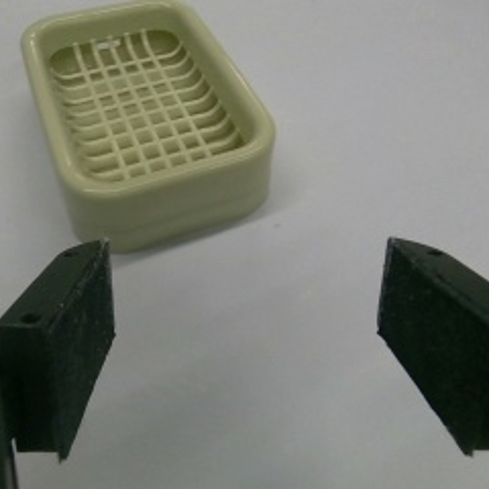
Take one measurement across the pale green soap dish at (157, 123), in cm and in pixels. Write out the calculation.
Physical span ≈ 8.2 cm
Edge pixels: (49, 146), (248, 87)
Apparent span = √((248 - 49)² + (146 - 87)²) = 208 px
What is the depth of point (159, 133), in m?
0.188
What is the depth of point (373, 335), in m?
0.155
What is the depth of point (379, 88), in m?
0.234
